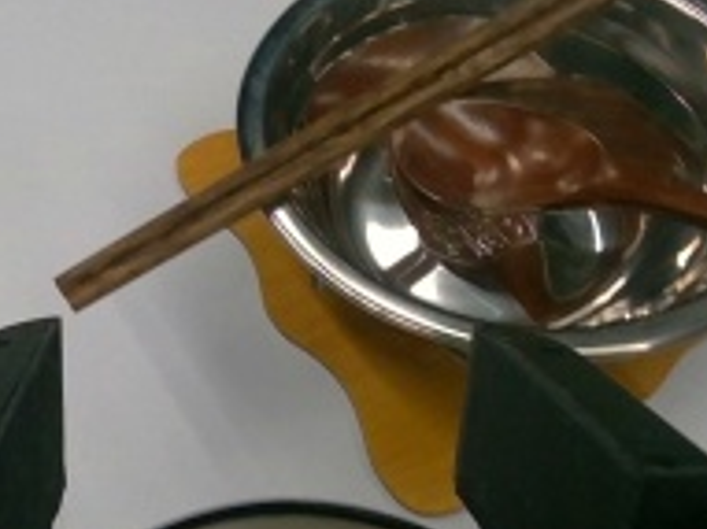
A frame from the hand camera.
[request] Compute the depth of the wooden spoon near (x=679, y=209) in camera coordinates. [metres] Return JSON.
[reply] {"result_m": 0.207}
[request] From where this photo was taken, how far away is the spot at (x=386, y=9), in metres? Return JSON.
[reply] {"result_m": 0.247}
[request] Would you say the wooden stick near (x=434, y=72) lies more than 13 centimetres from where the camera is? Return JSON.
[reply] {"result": true}
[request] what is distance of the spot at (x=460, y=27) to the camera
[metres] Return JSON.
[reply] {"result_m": 0.256}
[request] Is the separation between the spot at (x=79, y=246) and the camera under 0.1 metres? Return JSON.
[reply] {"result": false}
